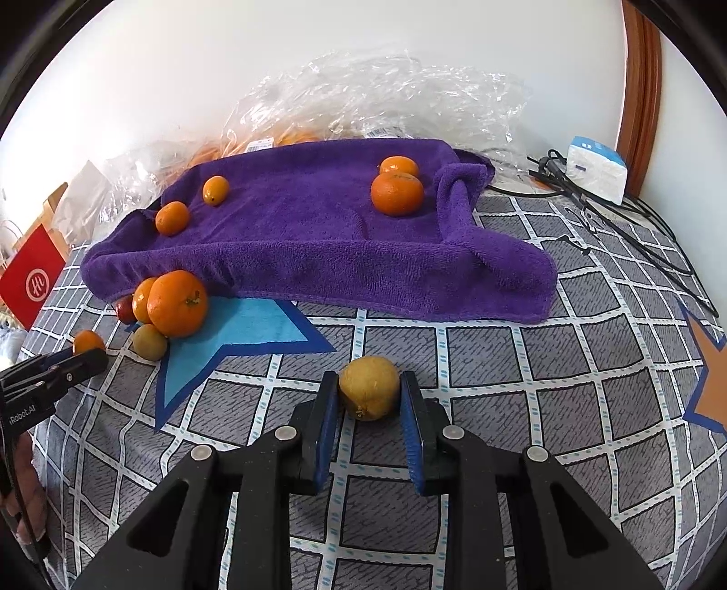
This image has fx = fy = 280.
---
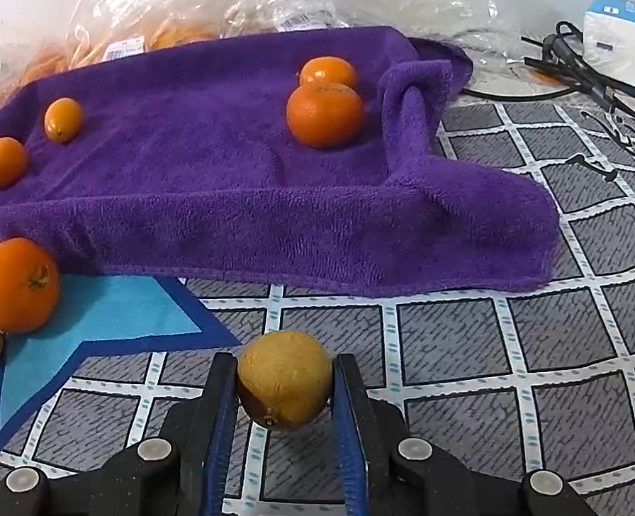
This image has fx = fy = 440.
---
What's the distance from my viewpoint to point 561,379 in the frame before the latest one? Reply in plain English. The camera is 0.114 m from point 561,379 in the frame before the latest one.
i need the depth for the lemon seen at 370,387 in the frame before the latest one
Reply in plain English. Depth: 0.105 m.
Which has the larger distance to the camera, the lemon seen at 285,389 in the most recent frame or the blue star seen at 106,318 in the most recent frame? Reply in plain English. The blue star is deeper.
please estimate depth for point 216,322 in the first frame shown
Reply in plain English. Approximately 0.159 m.
